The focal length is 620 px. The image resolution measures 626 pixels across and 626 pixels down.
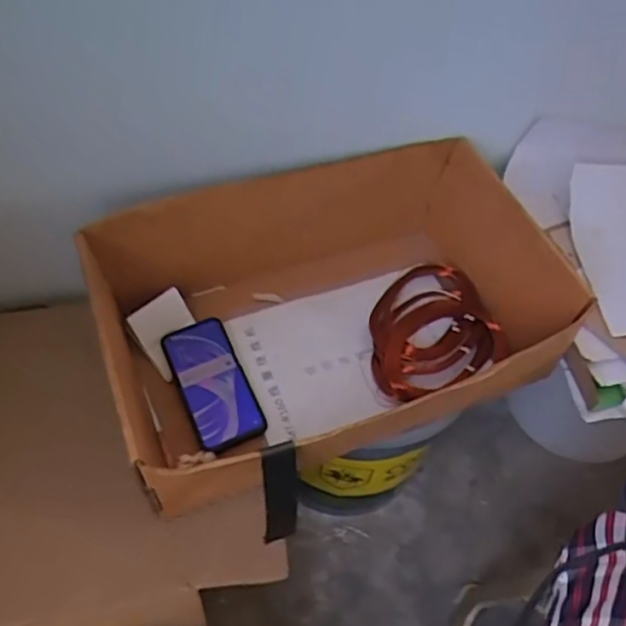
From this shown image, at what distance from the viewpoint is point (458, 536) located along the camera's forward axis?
1.062 m

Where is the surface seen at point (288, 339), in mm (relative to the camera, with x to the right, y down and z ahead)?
(-31, 34, 792)

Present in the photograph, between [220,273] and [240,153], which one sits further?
[240,153]

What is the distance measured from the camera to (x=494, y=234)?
77.3cm

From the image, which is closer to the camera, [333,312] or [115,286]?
[115,286]

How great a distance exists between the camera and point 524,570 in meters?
1.024

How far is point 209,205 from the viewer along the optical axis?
0.749m

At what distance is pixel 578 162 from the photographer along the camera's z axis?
89.2 centimetres

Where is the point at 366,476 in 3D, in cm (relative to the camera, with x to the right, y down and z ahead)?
(7.7, 23.5, 89.3)

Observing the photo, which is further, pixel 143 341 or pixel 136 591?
pixel 143 341

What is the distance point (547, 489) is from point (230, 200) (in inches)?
30.97

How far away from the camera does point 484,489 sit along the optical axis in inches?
43.93

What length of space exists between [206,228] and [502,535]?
733mm

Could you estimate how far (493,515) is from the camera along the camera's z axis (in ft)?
3.588

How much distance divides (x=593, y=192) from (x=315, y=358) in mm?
478

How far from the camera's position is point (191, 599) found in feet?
2.106

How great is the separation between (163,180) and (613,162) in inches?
27.00

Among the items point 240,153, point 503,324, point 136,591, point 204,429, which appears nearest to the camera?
point 136,591

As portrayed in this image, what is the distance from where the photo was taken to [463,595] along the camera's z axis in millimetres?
981

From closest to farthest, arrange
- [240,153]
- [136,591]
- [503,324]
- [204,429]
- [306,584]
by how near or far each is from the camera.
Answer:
1. [136,591]
2. [204,429]
3. [503,324]
4. [240,153]
5. [306,584]

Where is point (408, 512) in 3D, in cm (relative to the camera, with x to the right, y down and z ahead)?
(16.4, 34.6, 107.3)

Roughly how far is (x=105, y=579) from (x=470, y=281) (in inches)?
22.28

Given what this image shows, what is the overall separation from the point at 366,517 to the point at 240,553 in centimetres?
43.7
